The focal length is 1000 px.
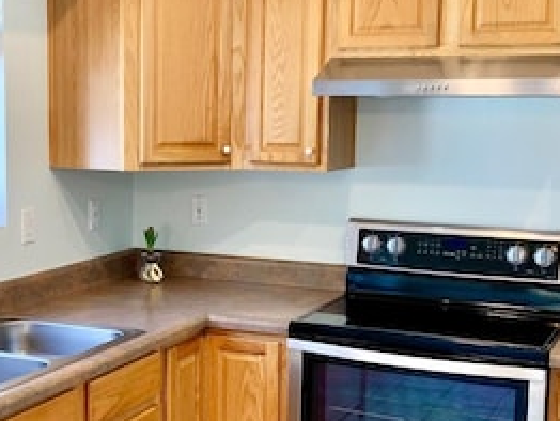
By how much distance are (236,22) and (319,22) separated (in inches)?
11.3

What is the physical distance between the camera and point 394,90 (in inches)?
122

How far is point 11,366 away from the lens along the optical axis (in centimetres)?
265

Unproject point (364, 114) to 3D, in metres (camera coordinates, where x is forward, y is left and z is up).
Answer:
(3.61, -0.30, 0.34)

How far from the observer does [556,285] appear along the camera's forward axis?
132 inches

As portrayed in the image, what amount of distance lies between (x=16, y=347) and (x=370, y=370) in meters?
1.08

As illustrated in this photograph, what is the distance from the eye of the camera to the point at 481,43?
315 centimetres

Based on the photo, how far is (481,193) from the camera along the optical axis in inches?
137

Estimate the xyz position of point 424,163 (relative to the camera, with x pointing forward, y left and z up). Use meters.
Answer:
(3.56, -0.50, 0.16)

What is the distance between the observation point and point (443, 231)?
3466mm

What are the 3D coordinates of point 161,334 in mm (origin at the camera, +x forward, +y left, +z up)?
(2934, 351, -367)

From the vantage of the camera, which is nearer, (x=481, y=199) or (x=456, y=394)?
(x=456, y=394)

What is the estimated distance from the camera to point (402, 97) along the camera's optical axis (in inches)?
135

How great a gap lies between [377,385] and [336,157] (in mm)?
839

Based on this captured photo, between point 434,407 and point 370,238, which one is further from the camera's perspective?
point 370,238

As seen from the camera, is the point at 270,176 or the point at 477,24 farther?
the point at 270,176

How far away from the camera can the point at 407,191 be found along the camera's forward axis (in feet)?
11.8

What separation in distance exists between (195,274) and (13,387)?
5.33 ft

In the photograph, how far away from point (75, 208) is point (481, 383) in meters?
1.53

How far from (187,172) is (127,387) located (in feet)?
3.97

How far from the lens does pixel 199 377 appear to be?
10.6 feet
